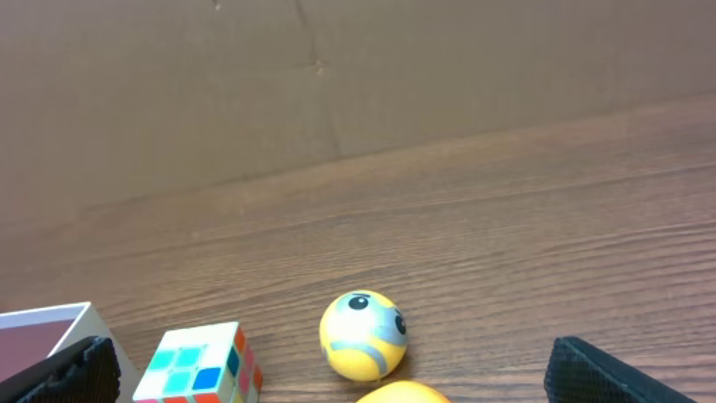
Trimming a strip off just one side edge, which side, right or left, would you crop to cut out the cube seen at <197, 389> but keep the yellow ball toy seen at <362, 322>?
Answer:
Left
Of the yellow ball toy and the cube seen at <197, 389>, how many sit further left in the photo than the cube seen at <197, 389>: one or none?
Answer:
None
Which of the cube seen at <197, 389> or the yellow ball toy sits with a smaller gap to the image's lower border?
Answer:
The cube
